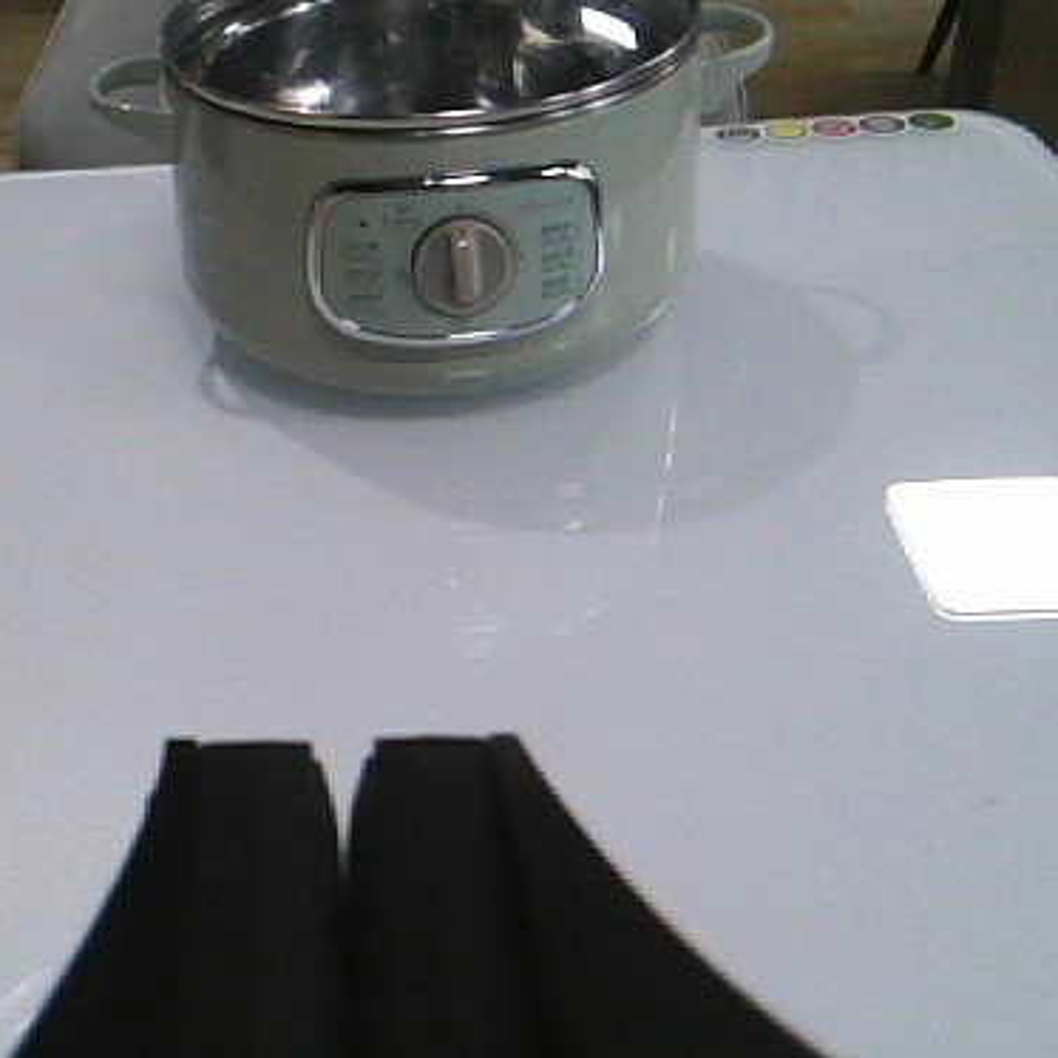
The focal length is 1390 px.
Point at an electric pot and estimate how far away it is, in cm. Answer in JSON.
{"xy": [429, 131], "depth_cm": 53.1}
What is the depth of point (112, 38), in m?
0.93
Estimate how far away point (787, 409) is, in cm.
60.6
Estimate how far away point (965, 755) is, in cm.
44.3
